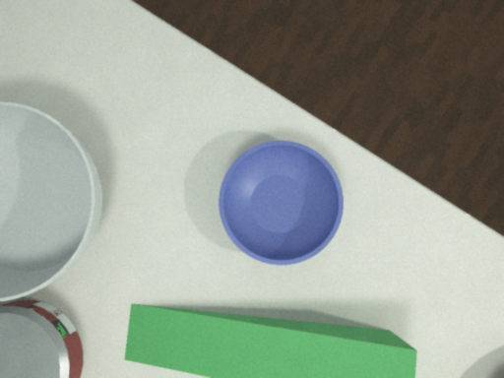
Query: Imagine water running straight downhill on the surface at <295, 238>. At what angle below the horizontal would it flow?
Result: approximately 32°
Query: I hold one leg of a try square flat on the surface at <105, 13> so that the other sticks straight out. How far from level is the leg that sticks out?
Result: approximately 90°
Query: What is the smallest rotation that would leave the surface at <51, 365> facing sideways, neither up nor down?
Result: approximately 90°
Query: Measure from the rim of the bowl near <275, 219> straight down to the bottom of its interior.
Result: approximately 21 millimetres
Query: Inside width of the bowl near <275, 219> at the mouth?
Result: approximately 81 millimetres
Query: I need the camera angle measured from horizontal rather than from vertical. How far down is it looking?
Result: approximately 85°
